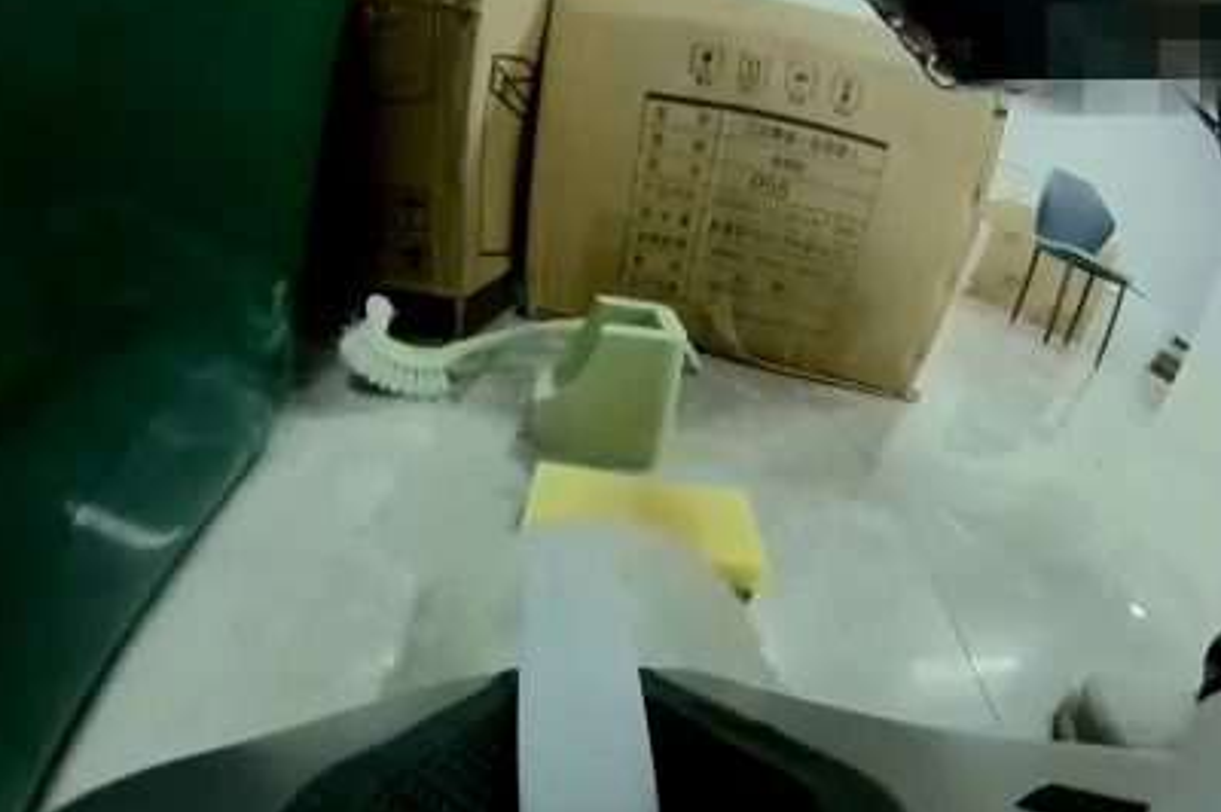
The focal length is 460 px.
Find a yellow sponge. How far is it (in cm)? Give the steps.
Location: (709, 520)
Edge pixels: (534, 475), (763, 549)
Apparent size = √((763 − 534)² + (549 − 475)²) = 241 px
Real size ≈ 15.0 cm
Distance from the camera = focal length × real size ÷ apparent size = 460 × 15.0 ÷ 241 = 28.6 cm
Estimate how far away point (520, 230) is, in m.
0.587
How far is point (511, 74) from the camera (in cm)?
40.9
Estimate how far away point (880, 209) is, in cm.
43.8
